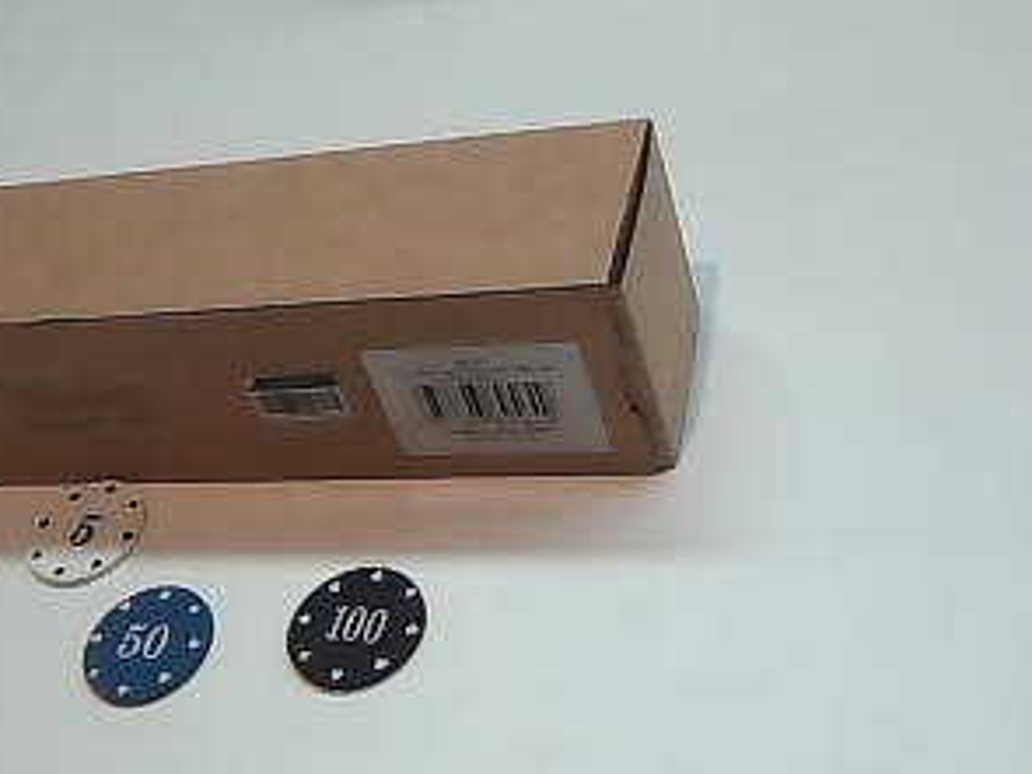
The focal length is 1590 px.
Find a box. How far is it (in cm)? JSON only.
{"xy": [470, 302], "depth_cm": 39.1}
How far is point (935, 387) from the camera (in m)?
0.41
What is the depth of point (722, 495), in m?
0.41
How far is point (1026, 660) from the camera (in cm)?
35.4
